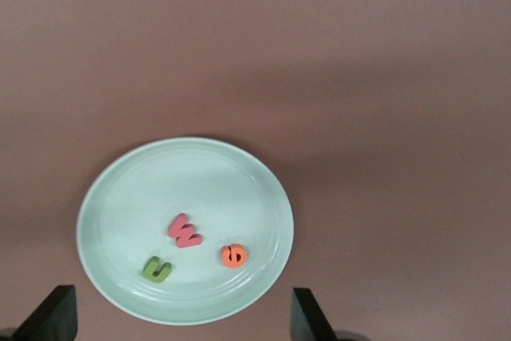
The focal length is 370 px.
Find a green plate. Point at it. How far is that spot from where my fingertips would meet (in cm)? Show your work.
Where the fingertips would meet: at (187, 296), depth ~ 16.4 cm
Green plate: at (205, 179), depth ~ 34.1 cm
Forward = object depth - fingertip depth = 34.1 - 16.4 = 17.7 cm
Right of the fingertips ~ 0.6 cm
Down from the fingertips ~ -4.4 cm
Straight-line distance = sqrt(forward**2 + right**2 + down**2) = sqrt(17.7**2 + 0.6**2 + (-4.4)**2) = 18.2 cm
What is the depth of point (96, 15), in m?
0.288
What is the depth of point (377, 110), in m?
0.336
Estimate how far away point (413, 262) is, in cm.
40.0
